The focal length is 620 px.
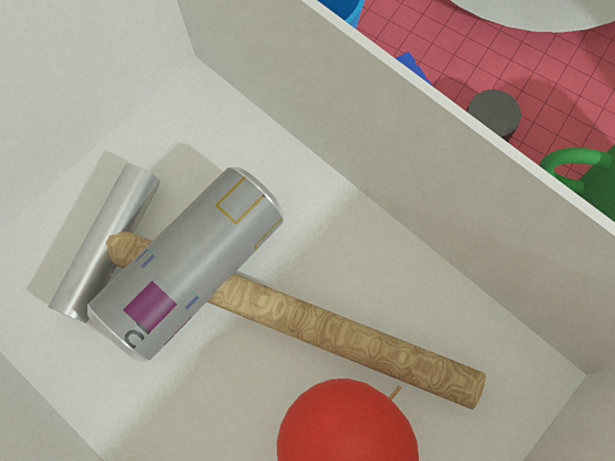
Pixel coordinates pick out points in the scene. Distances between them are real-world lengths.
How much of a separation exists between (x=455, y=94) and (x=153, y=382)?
12.09 inches

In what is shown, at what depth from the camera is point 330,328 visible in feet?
1.31

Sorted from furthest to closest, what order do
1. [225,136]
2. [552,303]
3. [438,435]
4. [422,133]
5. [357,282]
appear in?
[225,136] → [357,282] → [438,435] → [552,303] → [422,133]

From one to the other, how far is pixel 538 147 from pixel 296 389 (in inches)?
9.98

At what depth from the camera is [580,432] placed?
34.1 centimetres

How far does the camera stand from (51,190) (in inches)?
18.11

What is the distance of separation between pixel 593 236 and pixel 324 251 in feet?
0.66

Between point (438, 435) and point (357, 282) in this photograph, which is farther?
point (357, 282)

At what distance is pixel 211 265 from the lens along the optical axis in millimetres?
392

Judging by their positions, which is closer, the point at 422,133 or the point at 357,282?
the point at 422,133

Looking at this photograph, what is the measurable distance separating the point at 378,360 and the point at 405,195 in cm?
10.7

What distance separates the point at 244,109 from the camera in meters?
0.48

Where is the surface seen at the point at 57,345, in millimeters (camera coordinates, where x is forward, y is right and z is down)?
(424, -169, 77)

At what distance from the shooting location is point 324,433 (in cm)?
32.7

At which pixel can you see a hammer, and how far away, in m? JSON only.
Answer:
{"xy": [254, 302], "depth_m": 0.405}

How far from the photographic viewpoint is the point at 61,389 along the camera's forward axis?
41.5cm

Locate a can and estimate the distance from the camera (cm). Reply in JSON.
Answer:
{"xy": [185, 264], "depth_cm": 38.6}

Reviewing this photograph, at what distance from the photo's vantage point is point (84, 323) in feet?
1.41

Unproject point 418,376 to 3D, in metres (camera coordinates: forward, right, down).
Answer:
(0.389, 0.070, 0.091)
